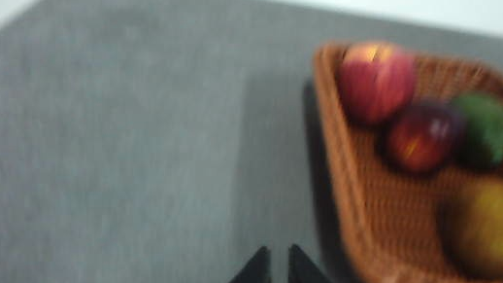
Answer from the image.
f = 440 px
Prompt: To look directly at the green fruit at (491, 133), should a person sharing the camera's viewpoint turn left or right?
Response: right

Prompt: Turned a quarter turn counterclockwise, would the green fruit at (491, 133) sit above the red apple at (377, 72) in the picture?
Response: yes

